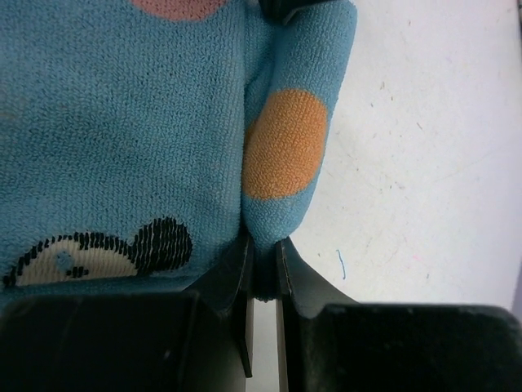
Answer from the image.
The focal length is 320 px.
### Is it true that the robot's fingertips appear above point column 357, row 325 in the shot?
Yes.

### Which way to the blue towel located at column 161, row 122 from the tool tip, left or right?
Left, I think.

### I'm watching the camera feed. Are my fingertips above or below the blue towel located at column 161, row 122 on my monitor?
In the frame, the fingertips are below the blue towel located at column 161, row 122.

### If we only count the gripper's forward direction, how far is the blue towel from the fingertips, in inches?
Estimated 0.9 inches.

